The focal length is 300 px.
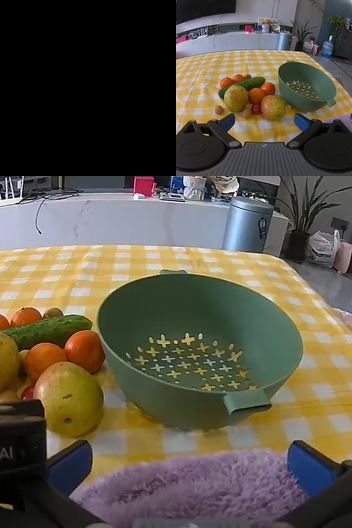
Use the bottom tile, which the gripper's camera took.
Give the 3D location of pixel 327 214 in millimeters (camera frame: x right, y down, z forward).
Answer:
(1156, -1087, 1999)

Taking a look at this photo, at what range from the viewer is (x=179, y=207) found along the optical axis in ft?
5.466

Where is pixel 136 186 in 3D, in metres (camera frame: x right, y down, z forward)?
(-0.260, -1.038, 1.707)

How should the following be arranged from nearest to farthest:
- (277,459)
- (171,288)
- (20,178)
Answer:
(277,459) < (171,288) < (20,178)

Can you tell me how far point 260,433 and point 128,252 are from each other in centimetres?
48.2

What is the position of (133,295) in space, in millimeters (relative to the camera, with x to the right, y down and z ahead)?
(-47, -63, 335)

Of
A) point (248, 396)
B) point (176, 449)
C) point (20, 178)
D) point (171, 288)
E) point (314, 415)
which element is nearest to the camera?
point (248, 396)

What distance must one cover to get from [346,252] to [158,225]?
1332mm

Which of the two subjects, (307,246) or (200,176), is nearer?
(200,176)

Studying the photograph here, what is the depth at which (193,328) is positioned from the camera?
385 mm

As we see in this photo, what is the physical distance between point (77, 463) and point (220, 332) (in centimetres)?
28.9

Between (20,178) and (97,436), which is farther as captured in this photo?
(20,178)

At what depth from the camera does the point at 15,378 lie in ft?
0.913

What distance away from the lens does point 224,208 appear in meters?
1.680

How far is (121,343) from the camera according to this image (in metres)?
0.329

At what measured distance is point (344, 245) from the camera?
6.126ft

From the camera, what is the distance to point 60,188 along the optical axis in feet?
5.607

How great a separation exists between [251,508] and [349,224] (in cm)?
263.8

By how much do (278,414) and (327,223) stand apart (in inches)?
91.30

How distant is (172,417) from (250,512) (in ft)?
0.458

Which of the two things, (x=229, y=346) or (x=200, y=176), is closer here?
(x=229, y=346)

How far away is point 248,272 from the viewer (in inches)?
23.65

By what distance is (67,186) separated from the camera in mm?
1721
